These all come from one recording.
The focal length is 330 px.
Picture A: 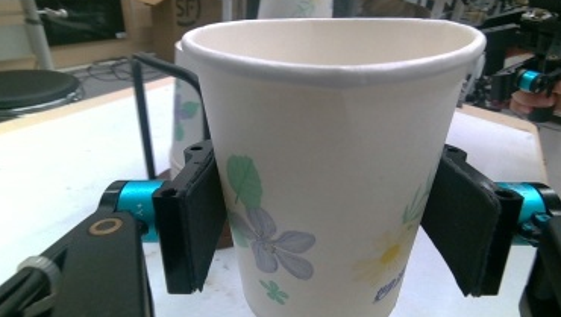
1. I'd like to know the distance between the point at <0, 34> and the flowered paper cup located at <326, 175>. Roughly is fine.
Close to 202 centimeters.
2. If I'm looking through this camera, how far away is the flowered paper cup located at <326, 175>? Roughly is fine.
6 centimeters or so.
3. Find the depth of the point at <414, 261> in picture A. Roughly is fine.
That's 25 centimeters.
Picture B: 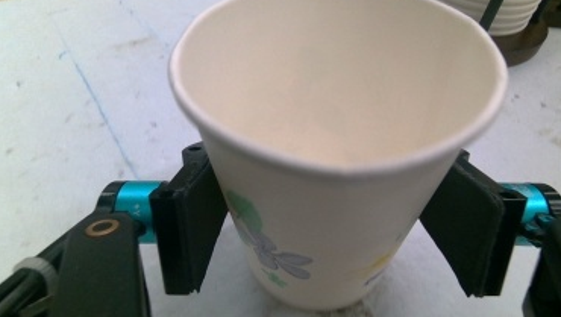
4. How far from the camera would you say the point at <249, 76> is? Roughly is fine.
About 9 centimeters from the camera.
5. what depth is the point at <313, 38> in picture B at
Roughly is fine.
About 9 centimeters from the camera.
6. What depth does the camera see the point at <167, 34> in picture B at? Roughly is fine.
Around 24 centimeters.
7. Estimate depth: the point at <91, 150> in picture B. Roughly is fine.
It's 16 centimeters away.
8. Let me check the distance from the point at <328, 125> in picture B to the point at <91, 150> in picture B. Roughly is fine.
~12 centimeters
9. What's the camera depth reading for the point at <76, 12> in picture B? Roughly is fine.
Approximately 26 centimeters.
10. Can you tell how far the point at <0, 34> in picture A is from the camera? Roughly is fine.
I'd estimate 152 centimeters.
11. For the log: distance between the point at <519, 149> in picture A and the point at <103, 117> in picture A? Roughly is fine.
Just about 54 centimeters.
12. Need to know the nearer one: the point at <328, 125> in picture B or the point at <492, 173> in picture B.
The point at <328, 125> in picture B is closest.
